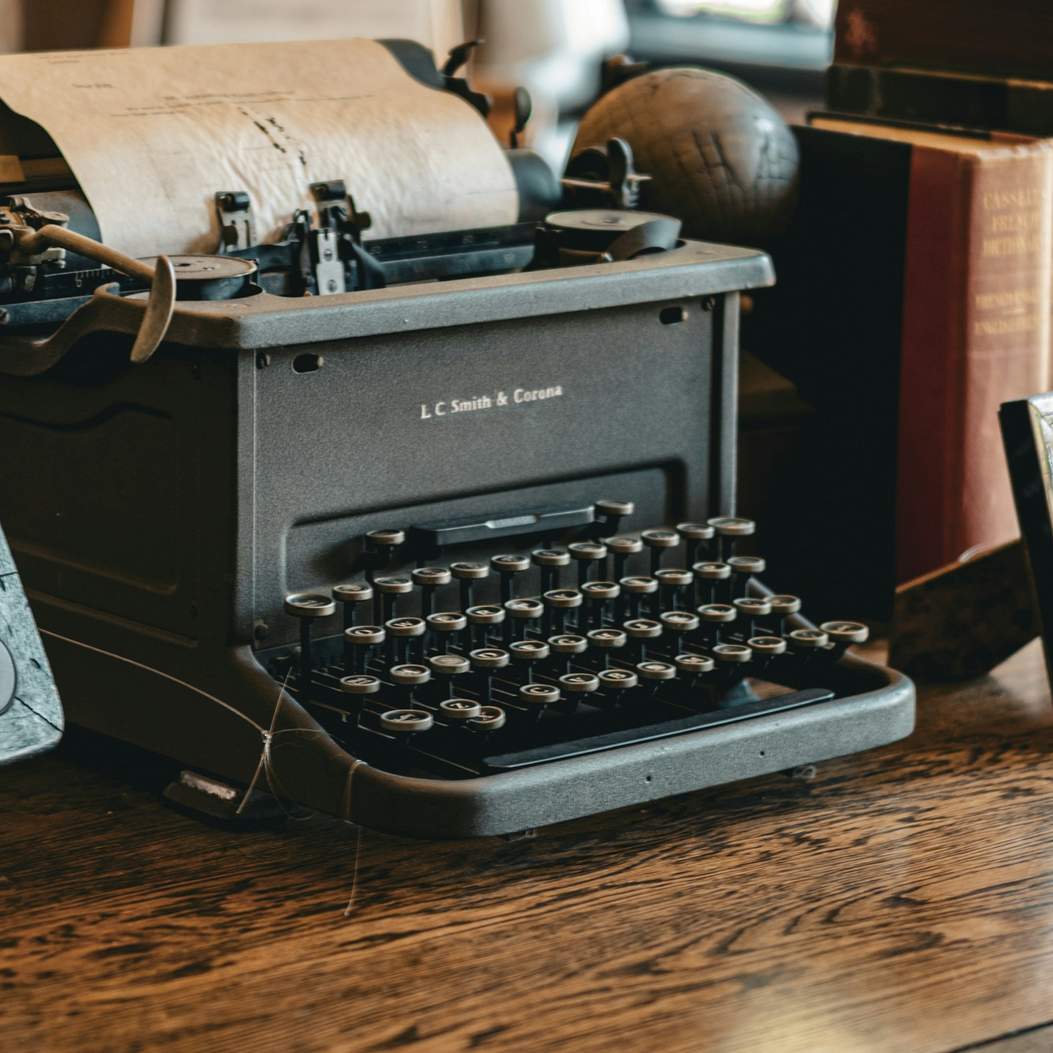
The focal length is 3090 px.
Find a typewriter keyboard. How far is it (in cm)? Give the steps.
Pixel: (553, 650)
Endpoints: (271, 668), (861, 628)
Size in the image = √((861 - 271)² + (668 - 628)²) = 591 px
True size ≈ 22.3 cm
Distance = focal length × true size / size in the image = 3090 × 22.3 / 591 = 116.6 cm
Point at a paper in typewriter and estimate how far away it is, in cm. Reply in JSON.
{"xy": [256, 137], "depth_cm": 125.8}
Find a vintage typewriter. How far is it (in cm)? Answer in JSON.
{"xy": [377, 483], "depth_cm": 116.7}
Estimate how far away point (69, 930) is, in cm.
105.0
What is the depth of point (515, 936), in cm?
104.8
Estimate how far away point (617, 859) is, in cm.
111.0
